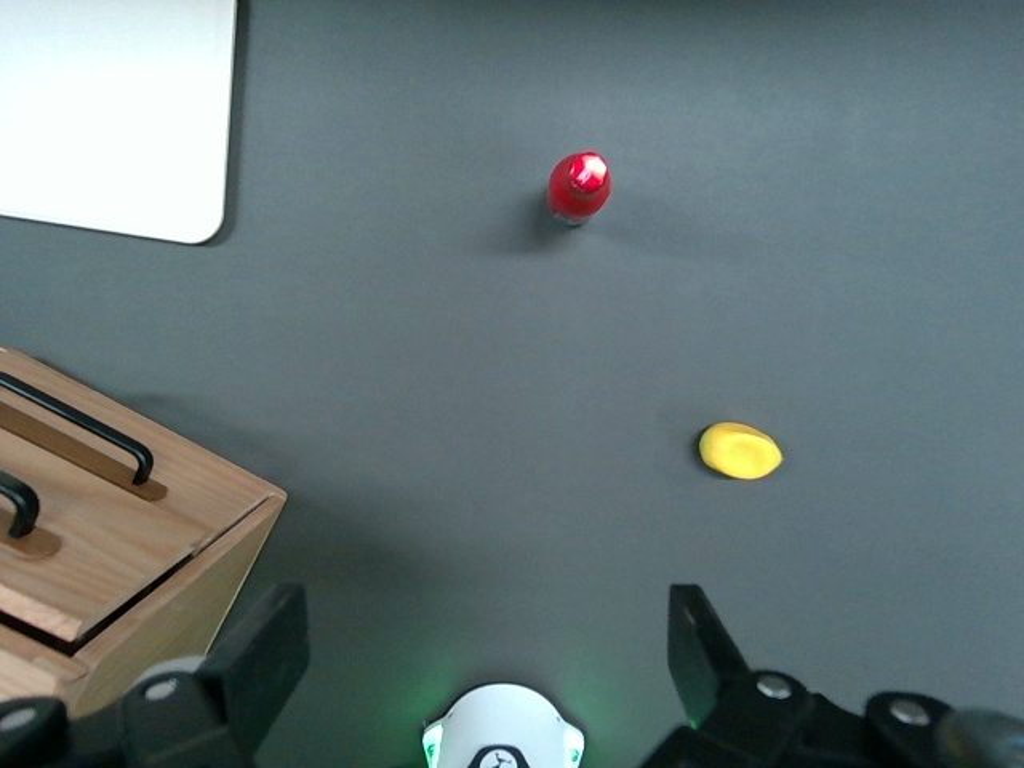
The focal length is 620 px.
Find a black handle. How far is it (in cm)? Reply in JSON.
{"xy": [23, 496], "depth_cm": 41.5}
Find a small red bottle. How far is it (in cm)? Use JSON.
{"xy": [581, 180], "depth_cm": 44.8}
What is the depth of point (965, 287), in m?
0.647
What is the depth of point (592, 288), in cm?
64.8
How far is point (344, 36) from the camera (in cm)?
60.3
